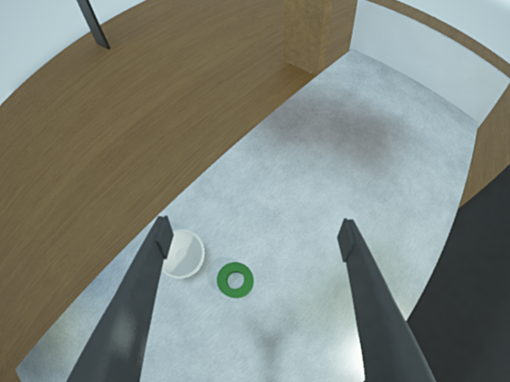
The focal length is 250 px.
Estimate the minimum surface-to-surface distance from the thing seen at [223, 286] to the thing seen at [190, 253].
Roughly 3.3 cm
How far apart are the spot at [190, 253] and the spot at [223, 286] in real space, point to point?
Roughly 9.8 cm
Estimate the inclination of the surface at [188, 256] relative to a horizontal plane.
Roughly 1°
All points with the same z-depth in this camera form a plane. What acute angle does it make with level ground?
Roughly 28°
